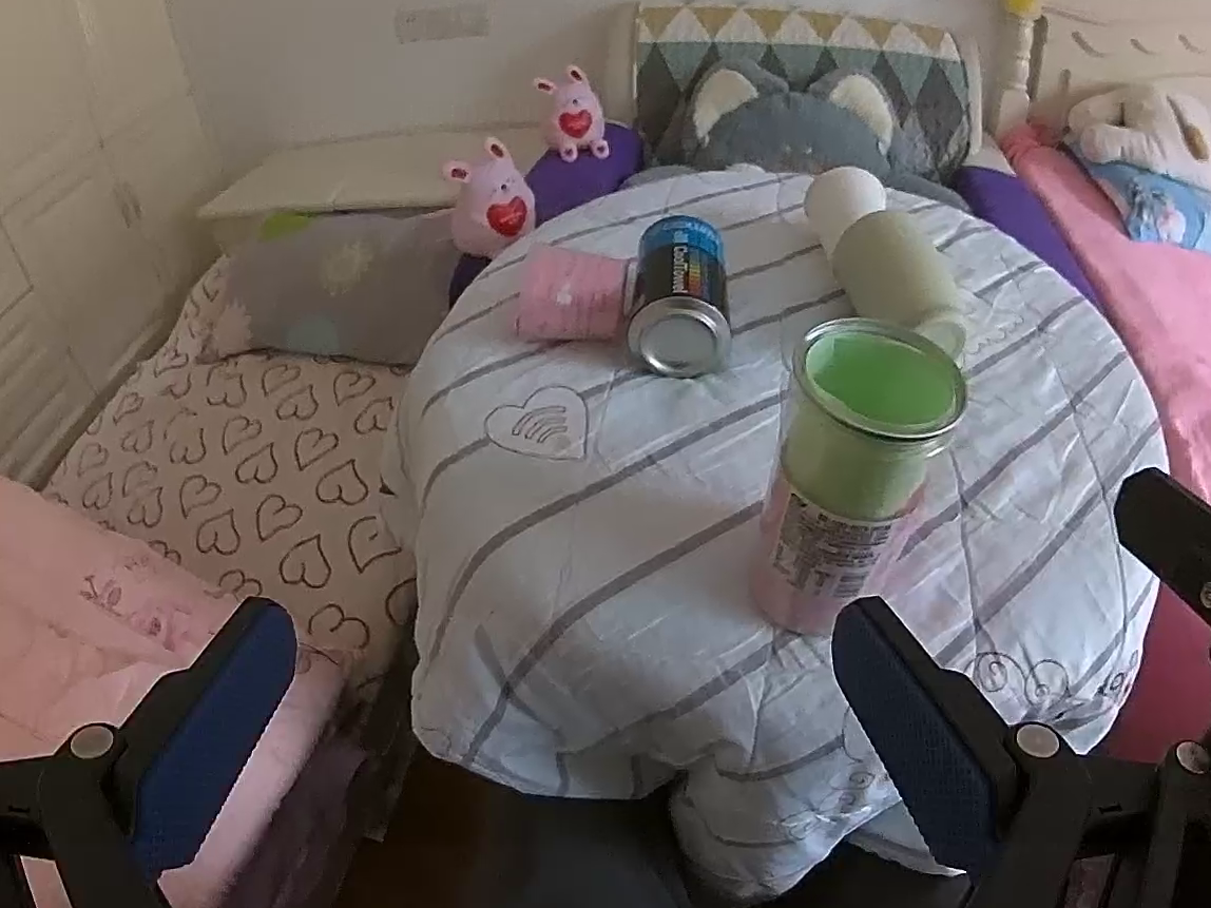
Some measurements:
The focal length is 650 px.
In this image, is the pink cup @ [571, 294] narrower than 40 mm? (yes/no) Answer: no
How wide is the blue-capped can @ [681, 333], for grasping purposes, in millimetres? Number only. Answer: 57
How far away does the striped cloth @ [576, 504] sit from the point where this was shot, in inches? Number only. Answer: 13.6
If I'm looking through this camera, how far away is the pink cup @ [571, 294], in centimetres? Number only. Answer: 41.6
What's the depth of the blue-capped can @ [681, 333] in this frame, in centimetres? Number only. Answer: 38.6
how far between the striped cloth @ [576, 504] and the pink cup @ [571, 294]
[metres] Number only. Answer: 0.144
